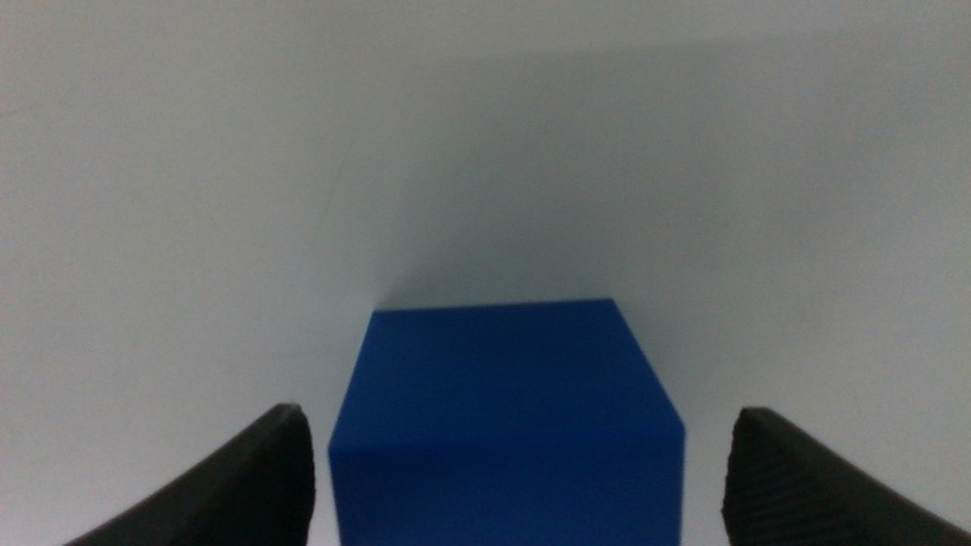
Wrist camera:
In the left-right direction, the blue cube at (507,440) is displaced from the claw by 0.1 in to the left.
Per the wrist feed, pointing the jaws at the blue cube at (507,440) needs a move up.
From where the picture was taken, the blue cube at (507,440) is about 3.7 in away.
